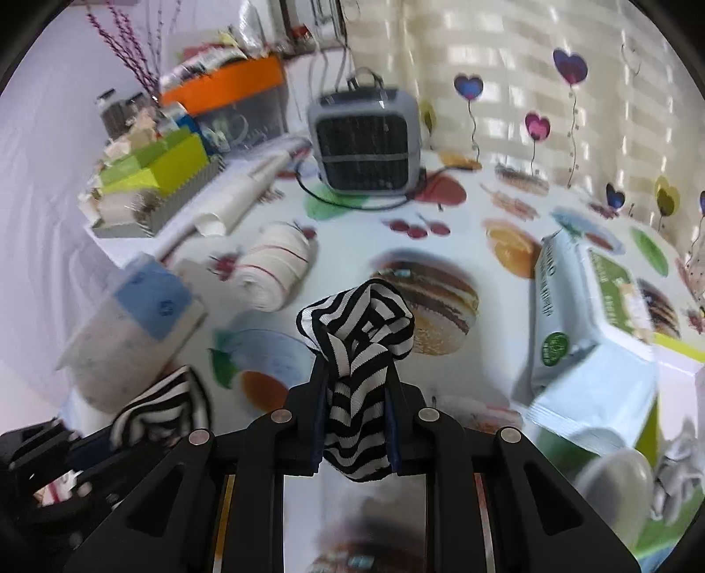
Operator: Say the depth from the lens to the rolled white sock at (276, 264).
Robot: 19.4 cm
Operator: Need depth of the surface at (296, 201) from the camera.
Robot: 33.1 cm
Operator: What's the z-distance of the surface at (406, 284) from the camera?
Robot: 22.2 cm
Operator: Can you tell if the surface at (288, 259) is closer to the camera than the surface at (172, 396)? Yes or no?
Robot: no
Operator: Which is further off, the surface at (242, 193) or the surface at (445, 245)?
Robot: the surface at (242, 193)
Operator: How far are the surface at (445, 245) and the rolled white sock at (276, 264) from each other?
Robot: 15.8 cm
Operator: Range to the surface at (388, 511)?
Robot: 11.8 cm
